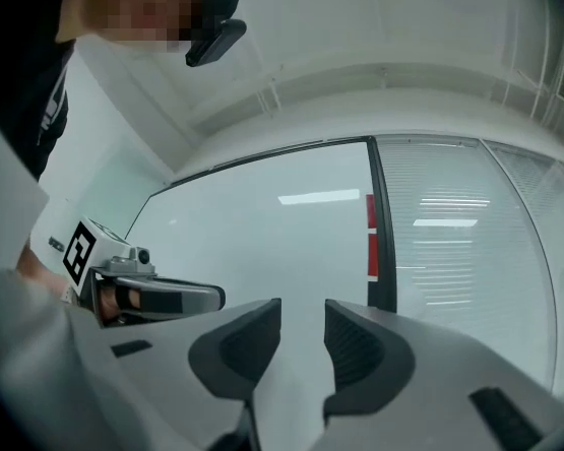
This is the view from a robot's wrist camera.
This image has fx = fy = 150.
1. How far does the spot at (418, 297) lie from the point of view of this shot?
0.4 m
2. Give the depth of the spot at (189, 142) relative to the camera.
2.3 m
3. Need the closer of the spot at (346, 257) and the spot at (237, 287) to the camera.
the spot at (346, 257)
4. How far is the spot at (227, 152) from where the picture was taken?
1.5 m
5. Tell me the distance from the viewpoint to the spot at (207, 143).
2.1 m
